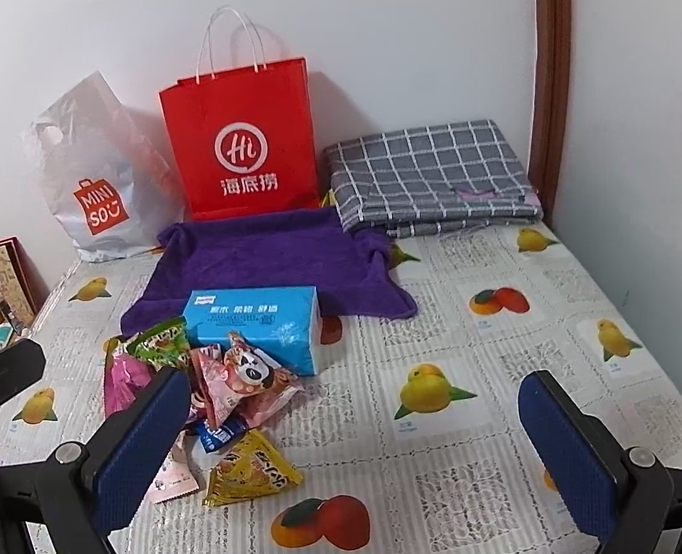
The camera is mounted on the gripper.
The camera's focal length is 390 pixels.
How far off is the spot at (675, 113) from whoever took this picture? Answer in centimeters. 36.1
What depth does the camera see the spot at (276, 232) at? Answer in centimeters. 64.2
From the camera's point of view, is the spot at (193, 271) or the spot at (165, 318) farther away? spot at (193, 271)
Guess how far the spot at (438, 460) is from the lens. Answer in centimeters. 31.9
Length of the straight line joining the spot at (165, 318) and the spot at (675, 113)? Answer in centimeters. 77.4
Guess how far the spot at (146, 86) is from the lens. Answer in centimeters. 59.6
Work out how far the spot at (438, 460) is from the spot at (193, 271). Answer in centimeters. 44.7
